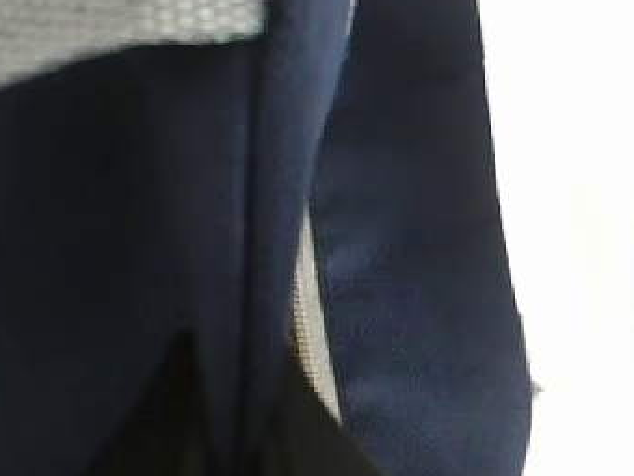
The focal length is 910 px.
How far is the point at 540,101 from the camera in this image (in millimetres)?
427

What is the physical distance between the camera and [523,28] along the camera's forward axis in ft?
1.36

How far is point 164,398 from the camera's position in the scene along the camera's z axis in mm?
97

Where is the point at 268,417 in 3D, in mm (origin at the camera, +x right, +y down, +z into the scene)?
(-5, 18, 95)

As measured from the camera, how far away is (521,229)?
427mm

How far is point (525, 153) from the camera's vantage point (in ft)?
1.39

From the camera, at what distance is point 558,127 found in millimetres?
438

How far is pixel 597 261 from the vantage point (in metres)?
0.47

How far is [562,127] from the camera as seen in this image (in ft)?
1.44

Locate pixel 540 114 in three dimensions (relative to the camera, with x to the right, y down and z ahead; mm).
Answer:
(100, -57, 428)

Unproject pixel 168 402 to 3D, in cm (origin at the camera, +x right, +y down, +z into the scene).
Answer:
(-1.6, 1.7, 9.6)

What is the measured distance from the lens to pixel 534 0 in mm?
418
